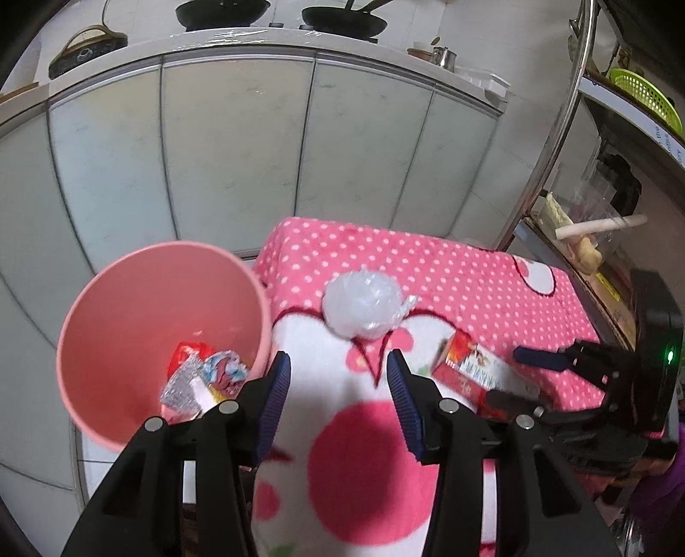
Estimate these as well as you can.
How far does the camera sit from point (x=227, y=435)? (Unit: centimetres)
6.4
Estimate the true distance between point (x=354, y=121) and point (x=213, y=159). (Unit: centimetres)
41.4
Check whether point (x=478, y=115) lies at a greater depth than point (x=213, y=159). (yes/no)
Yes.
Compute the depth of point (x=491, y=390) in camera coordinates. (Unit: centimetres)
16.8
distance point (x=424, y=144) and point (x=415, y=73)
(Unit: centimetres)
27.0
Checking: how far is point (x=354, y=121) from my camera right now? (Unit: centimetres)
65.7
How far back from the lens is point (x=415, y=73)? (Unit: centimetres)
57.0
